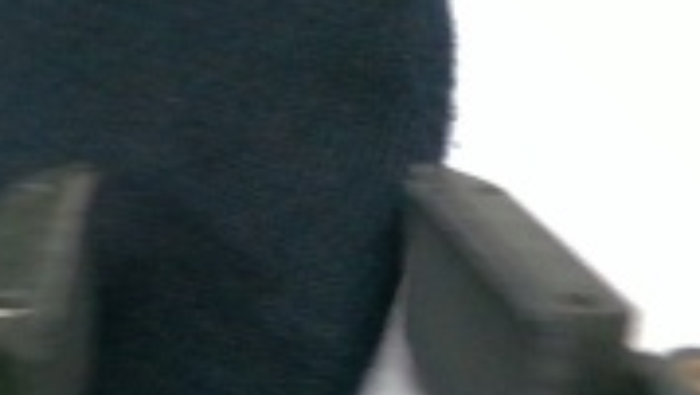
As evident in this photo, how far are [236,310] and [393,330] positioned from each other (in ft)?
0.07

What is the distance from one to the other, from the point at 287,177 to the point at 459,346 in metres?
0.05

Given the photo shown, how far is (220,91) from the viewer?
14.3 cm

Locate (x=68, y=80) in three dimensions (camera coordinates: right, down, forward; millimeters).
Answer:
(-50, -21, 145)

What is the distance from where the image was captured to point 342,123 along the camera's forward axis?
0.463 ft

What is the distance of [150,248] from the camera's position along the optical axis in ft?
0.42

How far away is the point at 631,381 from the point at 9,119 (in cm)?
10.7

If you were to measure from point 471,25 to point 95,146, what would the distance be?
0.237 ft

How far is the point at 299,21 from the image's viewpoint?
5.99 inches

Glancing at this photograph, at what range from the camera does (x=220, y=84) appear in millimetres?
145

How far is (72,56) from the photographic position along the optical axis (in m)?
0.15

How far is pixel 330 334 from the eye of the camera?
12.3 centimetres

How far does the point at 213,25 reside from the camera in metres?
0.15

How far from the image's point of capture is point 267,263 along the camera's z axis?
0.417 feet

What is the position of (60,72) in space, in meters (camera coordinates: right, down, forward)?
(-0.052, -0.022, 0.146)

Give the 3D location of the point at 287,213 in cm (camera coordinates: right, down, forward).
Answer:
(-1.0, 0.2, 13.1)

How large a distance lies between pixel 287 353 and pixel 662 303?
0.07m
